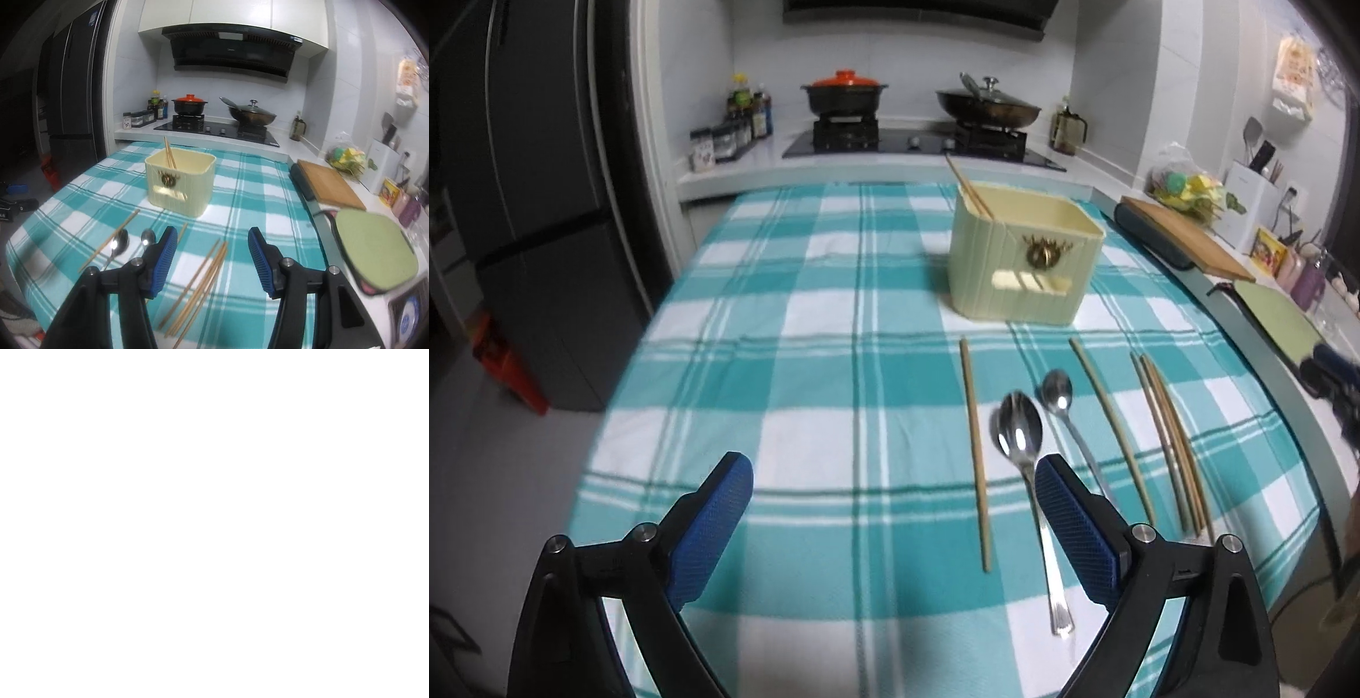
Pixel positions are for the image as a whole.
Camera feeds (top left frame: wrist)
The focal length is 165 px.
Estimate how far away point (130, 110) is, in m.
0.974
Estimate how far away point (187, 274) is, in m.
0.272
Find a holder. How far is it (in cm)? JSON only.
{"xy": [180, 180], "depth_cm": 36.2}
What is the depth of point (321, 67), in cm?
69.2
